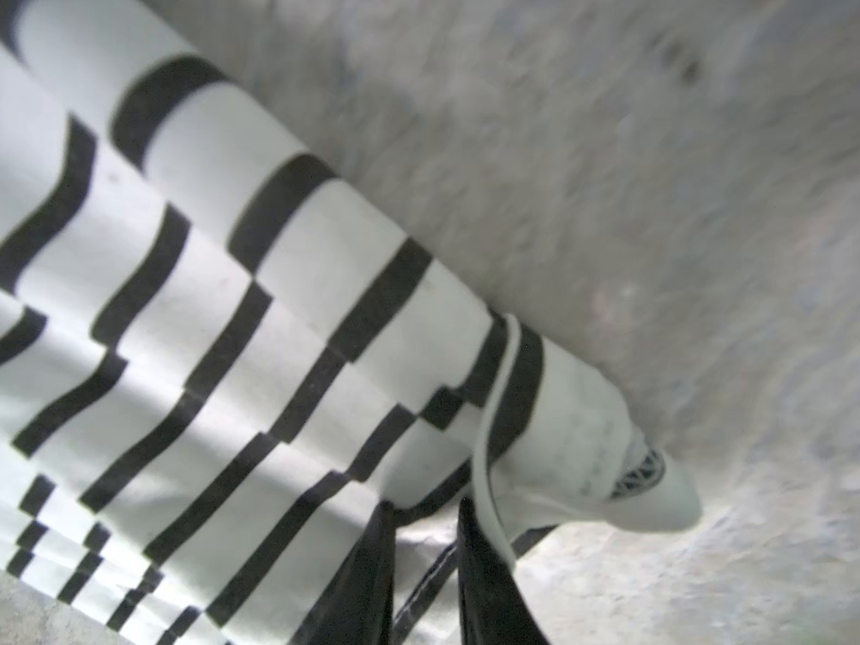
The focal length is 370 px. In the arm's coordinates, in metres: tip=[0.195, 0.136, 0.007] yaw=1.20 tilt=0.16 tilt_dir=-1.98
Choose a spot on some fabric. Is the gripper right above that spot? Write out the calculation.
Fabric: at (189, 362)
Going straight down, the gripper lands at: (419, 523)
Gap right in the picture ≈ -0.046 m
Gap up in the picture ≈ 0.046 m
Picture right, in the arm's axes = (cos(yaw), sin(yaw)) = (cos(1.20), sin(1.20)) = (0.362, 0.932)
Picture up, in the arm's axes = (-sin(yaw), cos(yaw)) = (-0.932, 0.362)
Move = gap right * picture right + gap up * picture up = -0.046 * (0.362, 0.932) + 0.046 * (-0.932, 0.362) = (-0.060, -0.026) m
Goal = tip + move = (0.195, 0.136) + (-0.060, -0.026) = (0.135, 0.110) m
Length of the move = sqrt((-0.060)^2 + (-0.026)^2) = 0.065 m
Lined up (within 0.02 m)? 0.065 >= 0.02, so no
